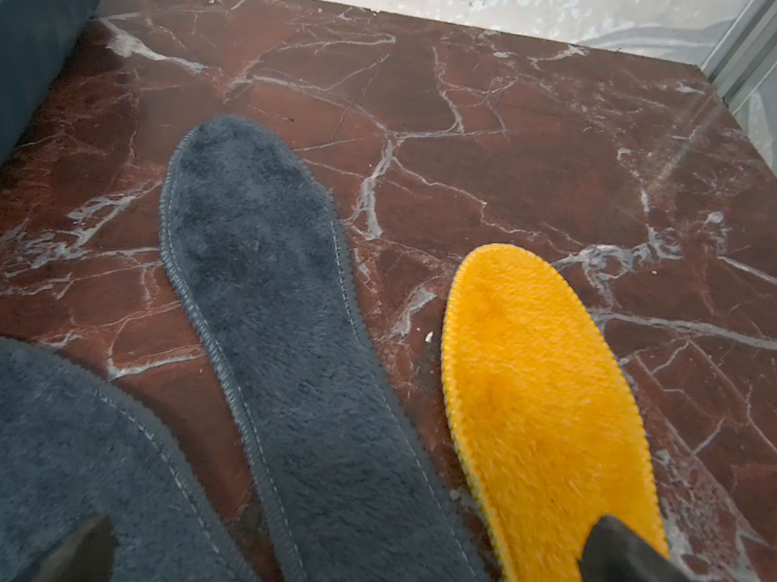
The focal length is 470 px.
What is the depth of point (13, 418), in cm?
15.6
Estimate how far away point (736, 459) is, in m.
0.192
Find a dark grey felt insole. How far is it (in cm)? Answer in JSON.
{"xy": [386, 577], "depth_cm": 14.9}
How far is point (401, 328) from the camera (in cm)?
20.9
